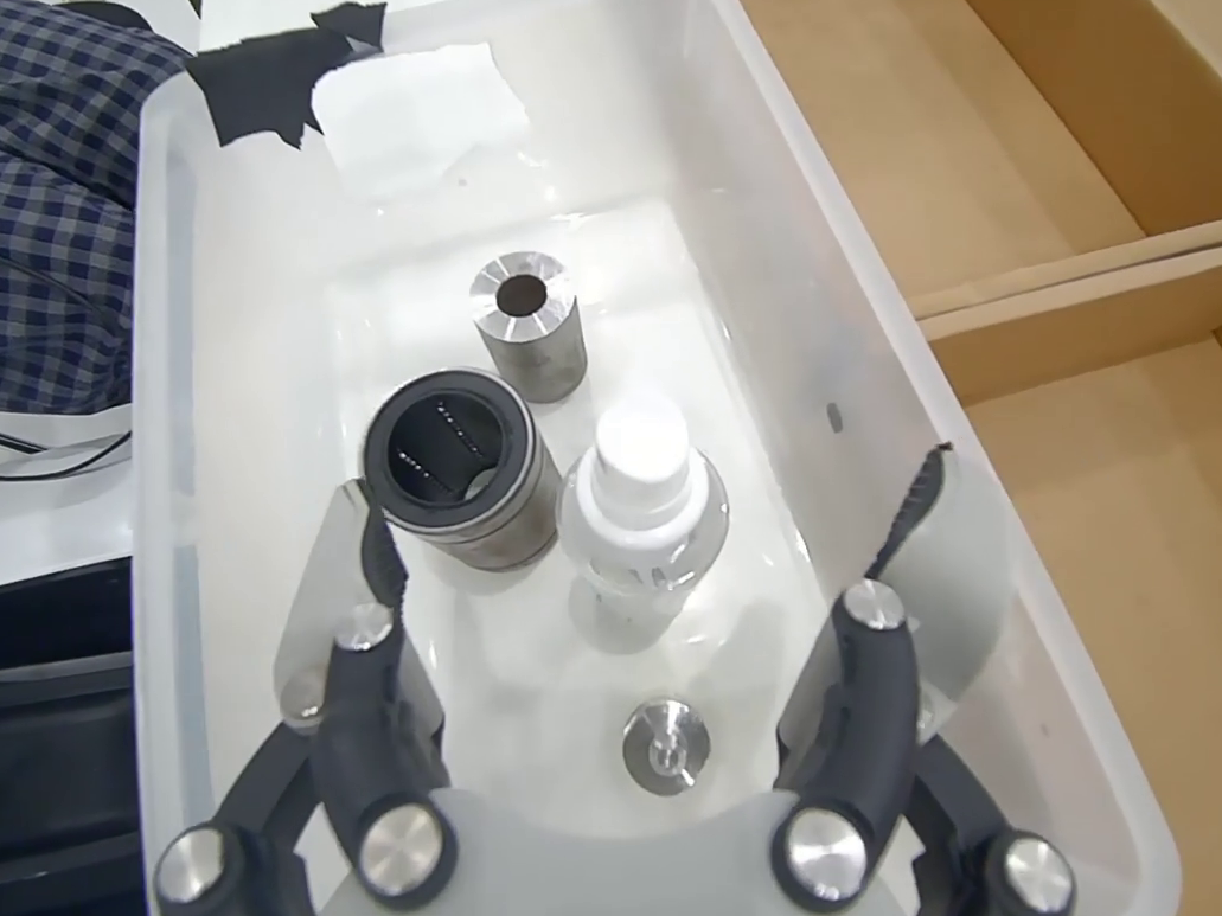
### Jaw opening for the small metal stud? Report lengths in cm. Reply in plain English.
I'd estimate 2.4 centimetres.

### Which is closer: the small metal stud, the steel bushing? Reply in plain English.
The closer one is the small metal stud.

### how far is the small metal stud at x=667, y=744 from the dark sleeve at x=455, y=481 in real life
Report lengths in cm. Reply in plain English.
Around 11.9 centimetres.

